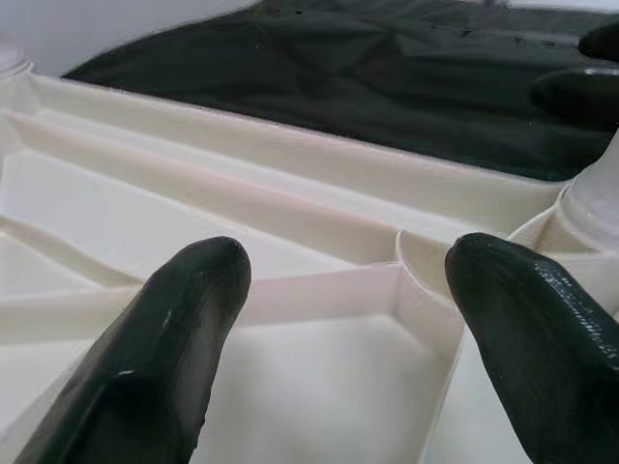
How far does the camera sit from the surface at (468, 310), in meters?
Roughly 0.088 m.
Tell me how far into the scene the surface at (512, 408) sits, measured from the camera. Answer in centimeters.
Roughly 7.4 cm.
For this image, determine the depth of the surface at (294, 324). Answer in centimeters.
Roughly 14.7 cm.
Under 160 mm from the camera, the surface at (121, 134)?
No.
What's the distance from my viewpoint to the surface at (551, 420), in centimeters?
Roughly 6.4 cm.
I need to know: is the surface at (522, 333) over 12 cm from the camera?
No.
